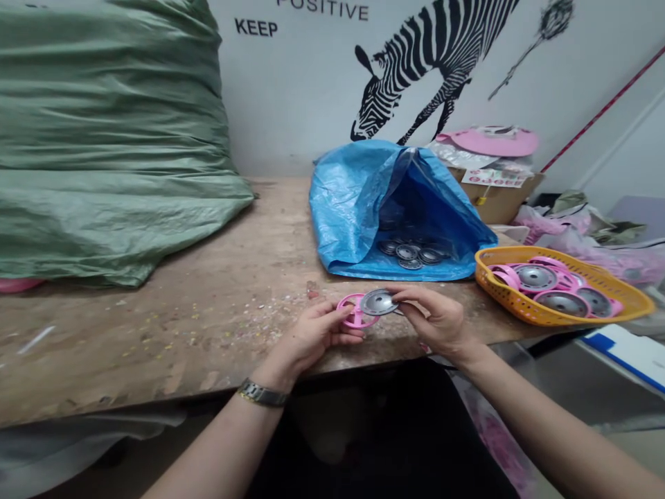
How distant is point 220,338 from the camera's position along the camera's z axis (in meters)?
0.347

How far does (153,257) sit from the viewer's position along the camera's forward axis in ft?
1.617

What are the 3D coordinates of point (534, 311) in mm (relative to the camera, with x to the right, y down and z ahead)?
(321, 130, 318)

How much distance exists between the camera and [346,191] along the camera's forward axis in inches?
27.82

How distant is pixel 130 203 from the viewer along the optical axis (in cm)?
55.0

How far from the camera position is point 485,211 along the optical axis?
3.516 feet

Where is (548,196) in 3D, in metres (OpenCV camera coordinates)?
(1.872, -0.599, 1.746)

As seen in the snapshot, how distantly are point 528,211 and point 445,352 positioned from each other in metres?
1.309

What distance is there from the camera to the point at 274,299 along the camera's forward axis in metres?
0.419

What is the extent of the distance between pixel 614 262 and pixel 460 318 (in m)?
1.185

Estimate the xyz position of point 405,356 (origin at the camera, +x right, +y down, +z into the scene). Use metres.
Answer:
(0.110, 0.209, 0.312)

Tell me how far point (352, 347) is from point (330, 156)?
810 millimetres

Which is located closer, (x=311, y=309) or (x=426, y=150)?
(x=311, y=309)

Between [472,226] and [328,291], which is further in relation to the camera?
[472,226]

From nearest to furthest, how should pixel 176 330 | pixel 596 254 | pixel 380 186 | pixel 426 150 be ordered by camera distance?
1. pixel 176 330
2. pixel 380 186
3. pixel 426 150
4. pixel 596 254

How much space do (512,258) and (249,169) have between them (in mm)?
1296

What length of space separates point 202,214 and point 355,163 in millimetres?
506

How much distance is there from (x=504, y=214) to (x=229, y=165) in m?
1.314

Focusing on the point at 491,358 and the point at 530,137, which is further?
the point at 530,137

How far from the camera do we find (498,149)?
947 millimetres

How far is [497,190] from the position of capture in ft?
3.276

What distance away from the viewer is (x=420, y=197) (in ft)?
2.274

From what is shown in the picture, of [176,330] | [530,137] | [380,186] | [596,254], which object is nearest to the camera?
[176,330]
